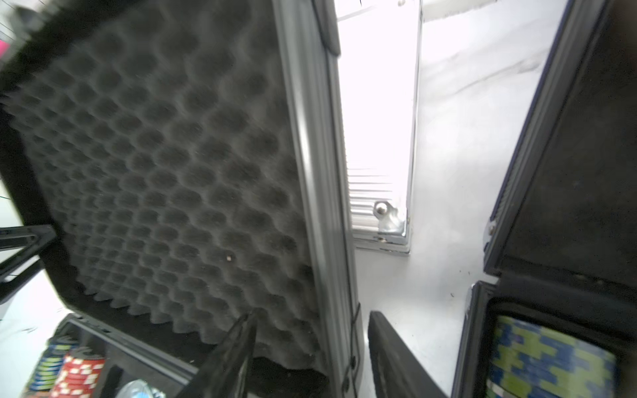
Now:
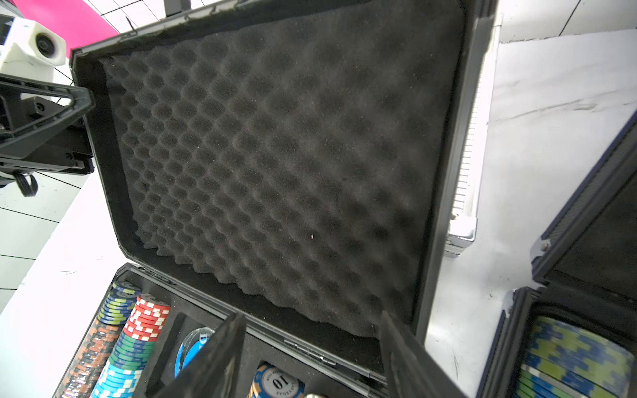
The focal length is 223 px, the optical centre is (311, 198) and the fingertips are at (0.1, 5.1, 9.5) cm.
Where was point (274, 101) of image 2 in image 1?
[152, 111]
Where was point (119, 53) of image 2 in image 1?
[8, 89]
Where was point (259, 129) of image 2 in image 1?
[149, 146]
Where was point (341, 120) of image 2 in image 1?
[212, 117]
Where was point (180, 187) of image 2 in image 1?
[101, 222]
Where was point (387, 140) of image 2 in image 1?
[265, 131]
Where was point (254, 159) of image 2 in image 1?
[152, 180]
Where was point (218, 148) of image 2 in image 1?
[118, 174]
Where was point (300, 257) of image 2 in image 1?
[221, 284]
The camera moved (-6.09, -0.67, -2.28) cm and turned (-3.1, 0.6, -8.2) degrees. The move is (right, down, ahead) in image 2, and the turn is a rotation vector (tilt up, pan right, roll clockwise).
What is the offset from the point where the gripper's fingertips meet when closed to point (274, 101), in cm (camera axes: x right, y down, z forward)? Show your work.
In image 1: (152, 111)
Lens distortion: small
With the camera's turn undone = (152, 111) rotated by (3.1, -0.6, 8.2) degrees = (160, 73)
Shift in x = 160 - 274 = -114 px
Pixels from centre = 160 - 311 = -151 px
Depth = (focal length * move right - pixels from centre * move ahead) / shift = (223 * (-6.09) - (-151) * (-2.28)) / (-114) = (-1358.07 - 344.28) / (-114) = -1702.35 / (-114) = 14.9 cm
Right of the camera ~ -2.5 cm
Down from the camera ~ -6.0 cm
From the fingertips = (right, down, depth) - fingertips = (-2.5, -6.0, 14.9) - (0.1, 5.1, 9.5) = (-2.6, -11.1, 5.4) cm
If I closed now, would that point be between the fingertips? no
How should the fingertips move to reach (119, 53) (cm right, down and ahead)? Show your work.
In image 1: (8, 89)
Lens distortion: small
With the camera's turn undone = (8, 89) rotated by (3.1, -0.6, 8.2) degrees = (11, 27)
Shift in x = 11 - 119 = -108 px
Pixels from centre = 11 - 311 = -300 px
Depth = (focal length * move right - pixels from centre * move ahead) / shift = (223 * (-6.09) - (-300) * (-2.28)) / (-108) = (-1358.07 - 684) / (-108) = -2042.07 / (-108) = 18.9 cm
Right of the camera ~ -16.3 cm
Down from the camera ~ -11.5 cm
From the fingertips = (right, down, depth) - fingertips = (-16.3, -11.5, 18.9) - (0.1, 5.1, 9.5) = (-16.4, -16.6, 9.4) cm
If I closed now, would that point be between the fingertips? no
